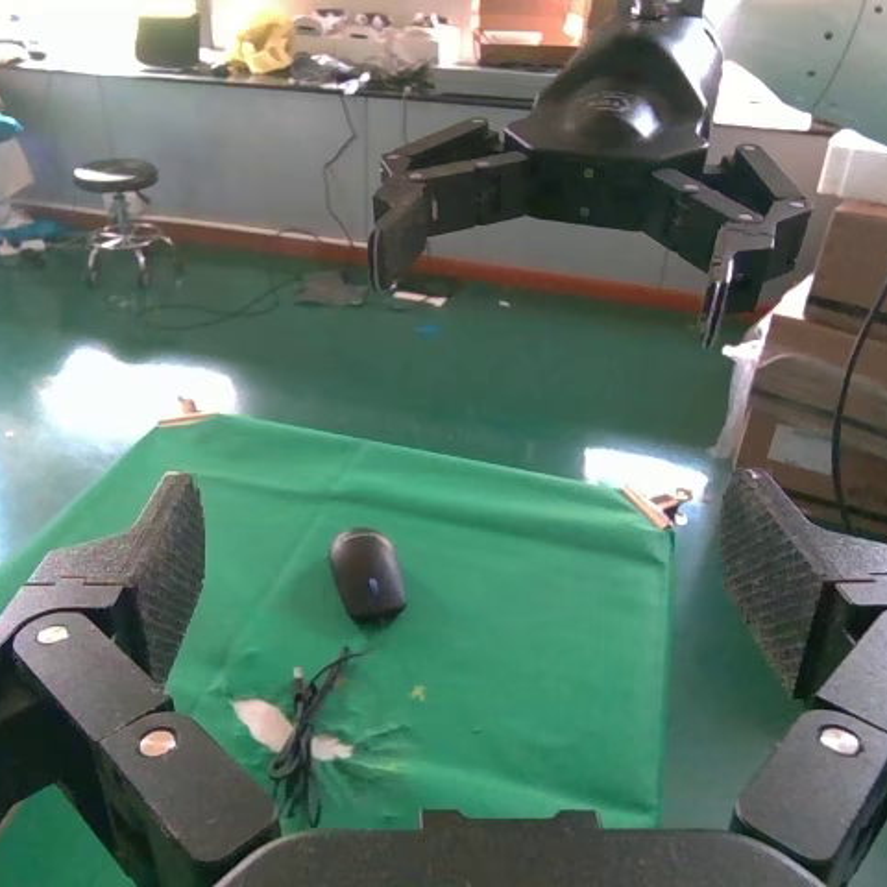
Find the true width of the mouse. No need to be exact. Best guess: 56 mm.
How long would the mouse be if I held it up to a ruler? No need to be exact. I make the mouse about 84 mm.
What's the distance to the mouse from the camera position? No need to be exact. Looks like 697 mm.
